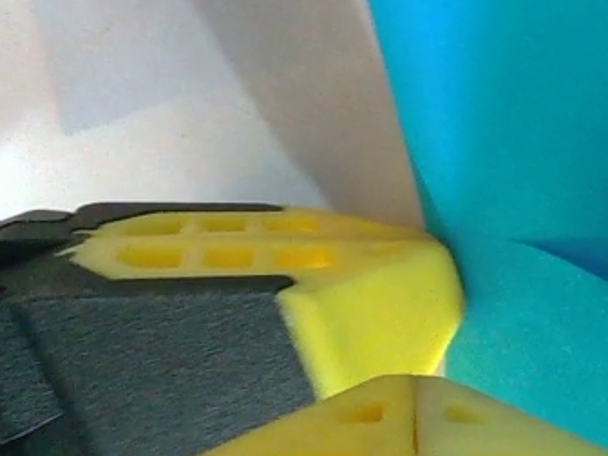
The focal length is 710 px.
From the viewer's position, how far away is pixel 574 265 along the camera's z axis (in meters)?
0.108

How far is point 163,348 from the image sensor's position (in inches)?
4.07

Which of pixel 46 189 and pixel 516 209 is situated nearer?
pixel 516 209

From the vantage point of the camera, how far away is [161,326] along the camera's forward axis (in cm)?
10.2

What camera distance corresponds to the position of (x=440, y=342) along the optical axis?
12.3 centimetres

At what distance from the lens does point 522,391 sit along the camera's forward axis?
131 millimetres

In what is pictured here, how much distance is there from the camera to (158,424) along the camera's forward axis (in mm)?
108

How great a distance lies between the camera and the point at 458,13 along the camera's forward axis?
106 millimetres

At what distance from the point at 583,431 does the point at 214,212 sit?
0.258 feet

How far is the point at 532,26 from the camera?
0.096 m

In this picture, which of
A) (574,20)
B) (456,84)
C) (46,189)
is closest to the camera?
(574,20)

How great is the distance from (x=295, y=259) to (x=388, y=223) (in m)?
0.030

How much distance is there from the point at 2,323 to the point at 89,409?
17mm

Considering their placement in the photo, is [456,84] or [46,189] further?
[46,189]

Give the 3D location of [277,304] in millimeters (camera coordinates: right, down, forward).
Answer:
(-3, 10, 101)

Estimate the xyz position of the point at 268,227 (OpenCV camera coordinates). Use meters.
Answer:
(-0.006, 0.000, 0.137)

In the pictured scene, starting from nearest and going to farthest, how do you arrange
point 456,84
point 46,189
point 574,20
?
point 574,20
point 456,84
point 46,189

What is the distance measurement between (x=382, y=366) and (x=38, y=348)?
4.9 centimetres

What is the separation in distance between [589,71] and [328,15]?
56mm

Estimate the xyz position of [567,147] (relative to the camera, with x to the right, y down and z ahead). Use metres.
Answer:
(0.039, -0.012, 0.100)

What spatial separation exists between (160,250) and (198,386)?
0.025 m

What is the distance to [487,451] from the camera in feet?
0.237

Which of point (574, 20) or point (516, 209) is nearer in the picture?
point (574, 20)
